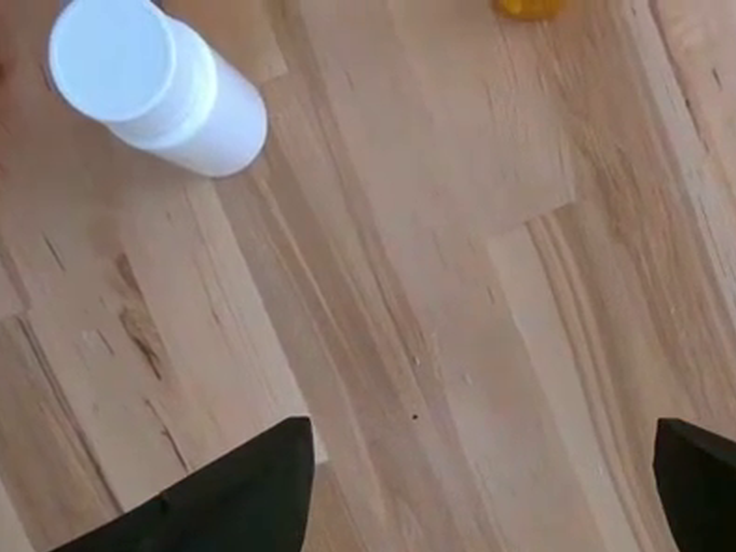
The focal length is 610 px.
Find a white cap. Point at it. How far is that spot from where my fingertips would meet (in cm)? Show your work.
Where the fingertips would meet: at (493, 441), depth: about 10.9 cm
White cap: at (123, 75), depth: about 16.1 cm
Forward = object depth - fingertip depth = 16.1 - 10.9 = 5.2 cm
Right of the fingertips: about -9.4 cm
Down from the fingertips: about -8.9 cm
Total distance = sqrt(forward^2 + right^2 + down^2) = sqrt(5.2^2 + (-9.4)^2 + (-8.9)^2) = 14.0 cm
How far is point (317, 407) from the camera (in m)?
0.237
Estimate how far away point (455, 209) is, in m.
0.229
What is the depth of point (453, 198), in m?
0.229
